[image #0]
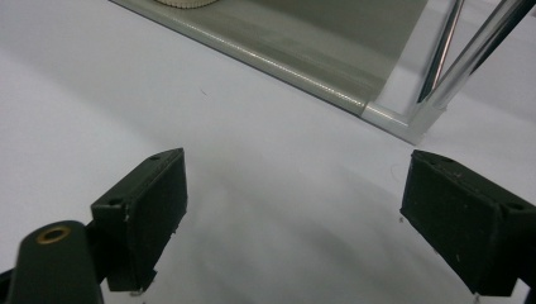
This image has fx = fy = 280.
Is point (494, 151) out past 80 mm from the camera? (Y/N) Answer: Y.
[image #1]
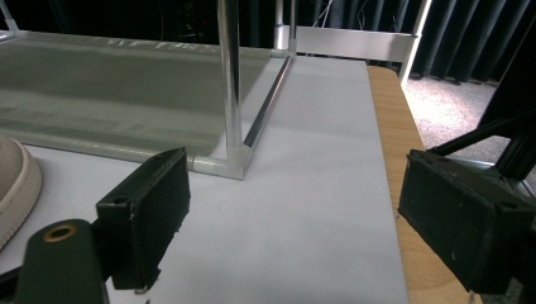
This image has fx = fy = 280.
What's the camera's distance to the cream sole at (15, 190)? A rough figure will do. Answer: Approximately 154 mm.
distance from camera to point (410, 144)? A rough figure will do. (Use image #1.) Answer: Approximately 239 mm.
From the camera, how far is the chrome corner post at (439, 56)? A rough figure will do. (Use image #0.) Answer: Approximately 214 mm.
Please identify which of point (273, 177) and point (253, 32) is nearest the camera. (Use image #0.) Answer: Point (273, 177).
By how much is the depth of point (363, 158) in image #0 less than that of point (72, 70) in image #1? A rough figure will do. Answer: 198 mm.
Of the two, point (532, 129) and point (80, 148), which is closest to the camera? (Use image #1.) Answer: Point (80, 148).
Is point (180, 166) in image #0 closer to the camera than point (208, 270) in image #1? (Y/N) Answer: Y.
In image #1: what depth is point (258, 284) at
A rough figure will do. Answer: Approximately 132 mm.
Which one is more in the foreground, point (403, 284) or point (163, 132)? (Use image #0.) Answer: Point (403, 284).
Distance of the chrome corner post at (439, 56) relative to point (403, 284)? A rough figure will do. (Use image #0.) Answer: Approximately 183 mm.
